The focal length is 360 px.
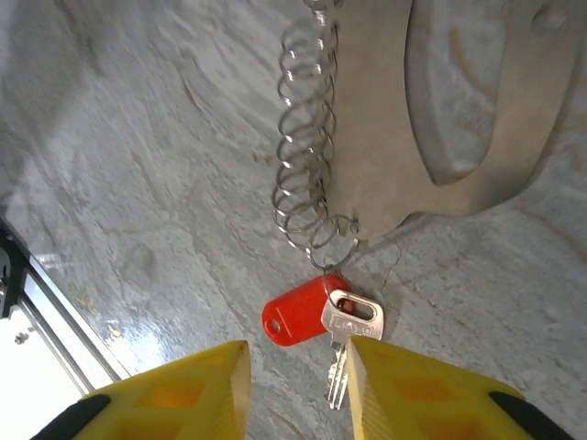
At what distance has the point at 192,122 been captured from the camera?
0.190 metres

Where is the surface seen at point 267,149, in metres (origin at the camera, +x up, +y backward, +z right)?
(0.032, -0.164, -0.013)

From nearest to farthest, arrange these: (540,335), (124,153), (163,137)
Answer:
(540,335) < (163,137) < (124,153)

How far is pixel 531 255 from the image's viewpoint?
112 mm

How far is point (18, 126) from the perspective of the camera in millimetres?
302

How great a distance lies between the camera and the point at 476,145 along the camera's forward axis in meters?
0.119

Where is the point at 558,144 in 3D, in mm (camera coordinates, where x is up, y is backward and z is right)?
(23, -107, 79)

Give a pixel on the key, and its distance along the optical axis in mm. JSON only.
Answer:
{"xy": [350, 324], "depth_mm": 144}

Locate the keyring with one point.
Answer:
(295,316)

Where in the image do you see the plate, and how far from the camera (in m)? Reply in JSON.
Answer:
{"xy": [376, 120], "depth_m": 0.136}

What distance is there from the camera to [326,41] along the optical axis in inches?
5.73

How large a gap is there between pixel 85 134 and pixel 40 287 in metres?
0.145

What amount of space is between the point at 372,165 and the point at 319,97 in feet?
0.123

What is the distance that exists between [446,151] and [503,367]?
7.4 cm

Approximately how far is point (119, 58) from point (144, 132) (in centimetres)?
5.4

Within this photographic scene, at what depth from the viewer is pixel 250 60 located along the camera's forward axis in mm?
167

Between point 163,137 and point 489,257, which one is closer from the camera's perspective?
point 489,257

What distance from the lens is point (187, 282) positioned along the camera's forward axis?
7.81 inches

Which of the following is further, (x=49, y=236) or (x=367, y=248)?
(x=49, y=236)

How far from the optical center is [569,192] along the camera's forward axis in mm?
106
